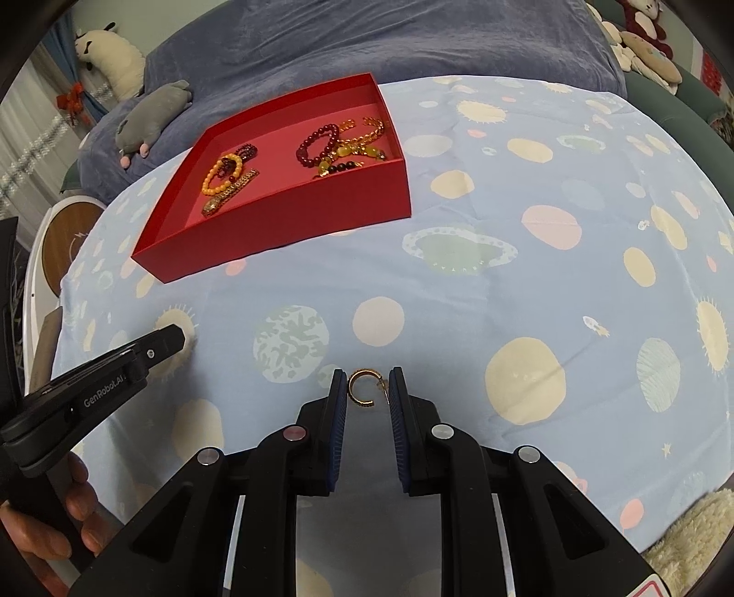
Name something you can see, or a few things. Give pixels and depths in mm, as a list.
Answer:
- red box (293, 215): 180 mm

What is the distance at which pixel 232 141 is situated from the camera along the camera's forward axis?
1.059 feet

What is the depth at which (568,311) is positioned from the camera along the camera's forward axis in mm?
138

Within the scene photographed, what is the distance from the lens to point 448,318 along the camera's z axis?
153mm

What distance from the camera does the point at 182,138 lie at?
0.72 meters

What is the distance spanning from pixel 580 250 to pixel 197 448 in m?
0.29

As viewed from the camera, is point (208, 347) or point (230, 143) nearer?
point (208, 347)

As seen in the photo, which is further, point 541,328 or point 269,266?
point 269,266

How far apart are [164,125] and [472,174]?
1269 mm

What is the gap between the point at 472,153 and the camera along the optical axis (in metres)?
0.22

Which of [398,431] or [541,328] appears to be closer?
[398,431]

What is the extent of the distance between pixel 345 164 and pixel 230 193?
13.5 centimetres

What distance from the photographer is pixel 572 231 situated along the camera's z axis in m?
0.16

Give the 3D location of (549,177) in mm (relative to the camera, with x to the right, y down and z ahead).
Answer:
(155, -112, 189)

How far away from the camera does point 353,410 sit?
141 mm

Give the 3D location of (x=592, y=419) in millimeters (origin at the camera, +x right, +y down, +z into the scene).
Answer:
(119, 58, 108)

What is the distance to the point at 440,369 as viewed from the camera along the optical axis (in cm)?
14.2
